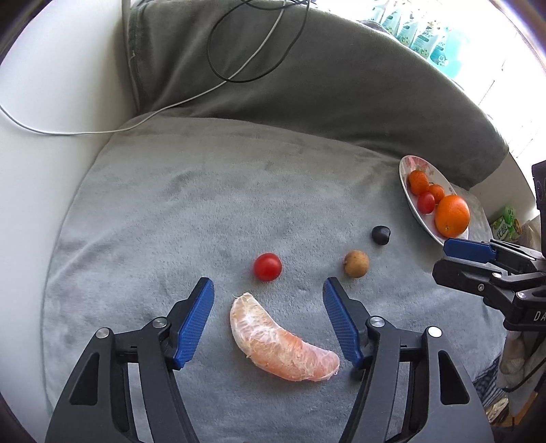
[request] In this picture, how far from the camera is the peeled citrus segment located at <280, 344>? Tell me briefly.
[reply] 5.6 inches from the camera.
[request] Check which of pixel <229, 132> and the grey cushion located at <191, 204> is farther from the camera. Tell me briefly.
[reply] Pixel <229, 132> is farther.
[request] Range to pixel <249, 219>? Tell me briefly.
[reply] Roughly 8.3 inches.
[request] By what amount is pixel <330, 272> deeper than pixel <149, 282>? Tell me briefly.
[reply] By about 1.5 inches.
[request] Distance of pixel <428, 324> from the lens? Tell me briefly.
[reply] Somewhere near 7.1 inches.
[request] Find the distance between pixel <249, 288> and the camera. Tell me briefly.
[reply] I'd estimate 7.1 inches.
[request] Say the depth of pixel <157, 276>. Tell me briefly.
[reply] Pixel <157, 276> sits about 6.5 inches away.
